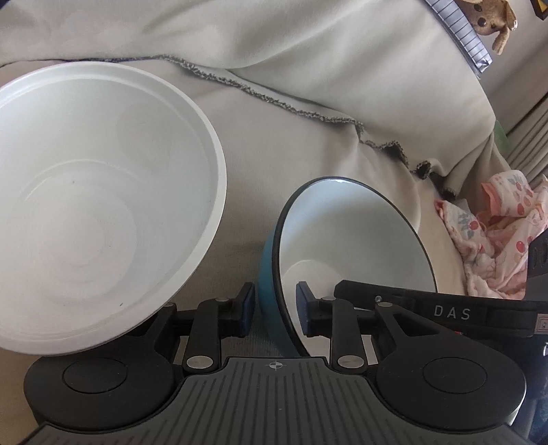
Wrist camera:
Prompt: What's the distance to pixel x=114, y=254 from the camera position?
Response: roughly 13.5 centimeters

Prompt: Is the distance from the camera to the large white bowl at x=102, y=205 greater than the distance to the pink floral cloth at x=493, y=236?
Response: no

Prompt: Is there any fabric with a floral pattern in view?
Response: Yes, there is a pink floral cloth on the right side.

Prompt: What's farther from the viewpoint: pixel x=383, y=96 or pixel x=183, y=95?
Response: pixel x=383, y=96

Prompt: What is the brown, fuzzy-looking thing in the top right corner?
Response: It looks like a brown plush toy, partly cut off by the edge of the photo.

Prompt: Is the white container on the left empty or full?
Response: The white container on the left looks empty.

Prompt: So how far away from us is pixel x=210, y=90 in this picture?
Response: roughly 25.6 centimeters

